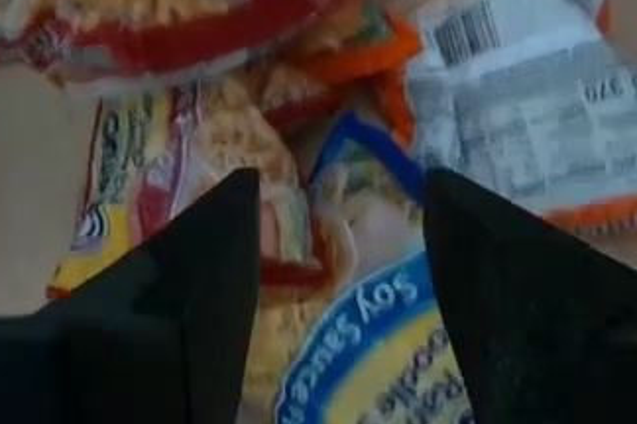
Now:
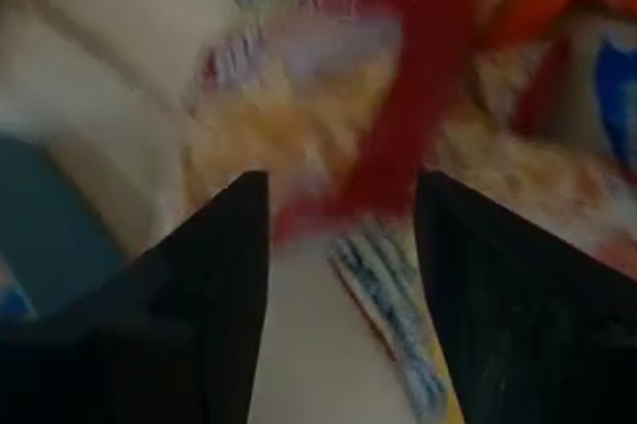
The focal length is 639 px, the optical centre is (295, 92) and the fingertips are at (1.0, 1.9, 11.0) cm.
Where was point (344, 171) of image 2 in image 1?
[149, 27]
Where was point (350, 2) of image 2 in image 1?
out of view
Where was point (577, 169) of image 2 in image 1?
[277, 155]
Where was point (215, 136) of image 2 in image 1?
out of view
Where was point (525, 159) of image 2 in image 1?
[257, 131]
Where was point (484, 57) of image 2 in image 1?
[285, 67]
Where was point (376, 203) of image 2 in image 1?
[155, 66]
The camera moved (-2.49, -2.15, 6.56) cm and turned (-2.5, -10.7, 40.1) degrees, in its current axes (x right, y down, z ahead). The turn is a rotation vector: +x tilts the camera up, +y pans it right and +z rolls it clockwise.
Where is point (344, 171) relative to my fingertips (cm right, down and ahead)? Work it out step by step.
In image 1: (149, 27)
Lens distortion: small
Without the rotation = (149, 27) rotated by (2.5, 10.7, -40.1) degrees = (245, 70)
Parallax in y = 70 - 171 = -101 px
Pixels from centre = 70 - 92 = -22 px
Depth = (focal length * move down - pixels from centre * move ahead) / parallax = (639 * (-2.15) - (-22) * 6.56) / (-101) = (-1373.85 - (-144.32)) / (-101) = -1229.53 / (-101) = 12.2 cm
Right of the camera = (x - centre x) * depth / focal length = (344 - 295) * 12.2 / 639 = 0.9 cm
Down from the camera = (y - centre y) * depth / focal length = (171 - 92) * 12.2 / 639 = 1.5 cm
From the fingertips = (right, down, depth) - fingertips = (0.9, 1.5, 12.2) - (1.0, 1.9, 11.0) = (-0.1, -0.4, 1.2) cm
Between the fingers? maybe
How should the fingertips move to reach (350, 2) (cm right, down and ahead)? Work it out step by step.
In image 1: out of view, so can't triangulate
Estimated depth: about 16.6 cm
Right of the camera = (x - centre x) * depth / focal length = (350 - 295) * 16.6 / 639 = 1.4 cm
Down from the camera = (y - centre y) * depth / focal length = (2 - 92) * 16.6 / 639 = -2.3 cm
From the fingertips = (right, down, depth) - fingertips = (1.4, -2.3, 16.6) - (1.0, 1.9, 11.0) = (0.4, -4.2, 5.6) cm
Between the fingers? no
